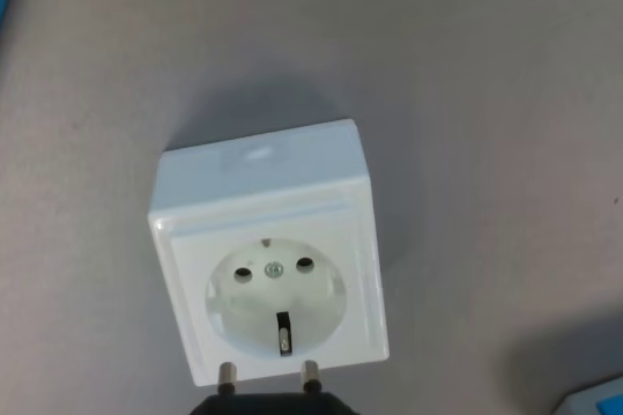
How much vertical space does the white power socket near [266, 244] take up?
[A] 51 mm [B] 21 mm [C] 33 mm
A
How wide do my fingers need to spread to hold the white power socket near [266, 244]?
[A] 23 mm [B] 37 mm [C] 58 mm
C
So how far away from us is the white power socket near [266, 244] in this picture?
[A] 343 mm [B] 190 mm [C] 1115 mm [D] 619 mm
B
